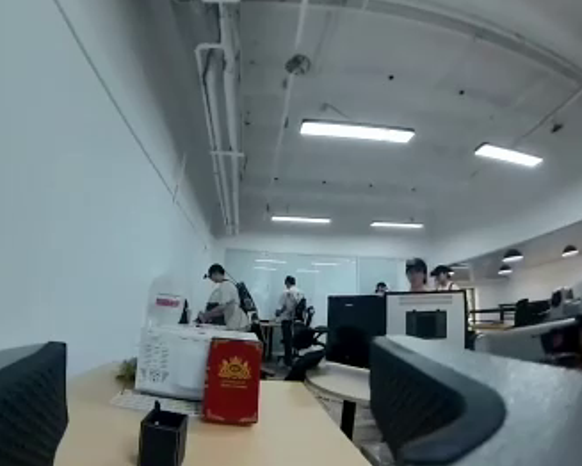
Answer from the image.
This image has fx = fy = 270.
measured depth of the pen holder seen at (162, 441): 44cm
camera depth of the spot at (454, 235): 627cm
distance the pen holder seen at (162, 441) to the spot at (267, 255): 526cm
closest between the spot at (267, 255) and the spot at (387, 8): the spot at (387, 8)
Distance (the spot at (196, 251), the spot at (454, 235)): 586cm
